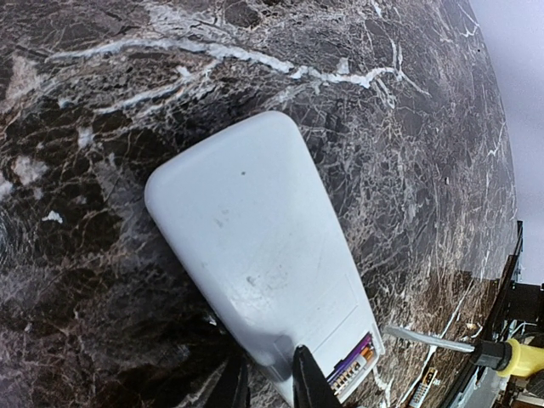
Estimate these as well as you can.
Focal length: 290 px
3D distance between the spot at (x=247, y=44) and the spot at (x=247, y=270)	85 mm
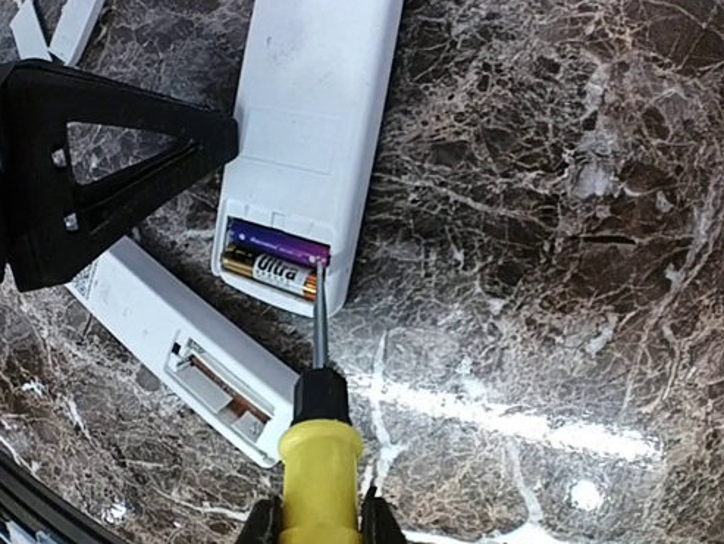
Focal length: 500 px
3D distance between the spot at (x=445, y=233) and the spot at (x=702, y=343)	97 mm
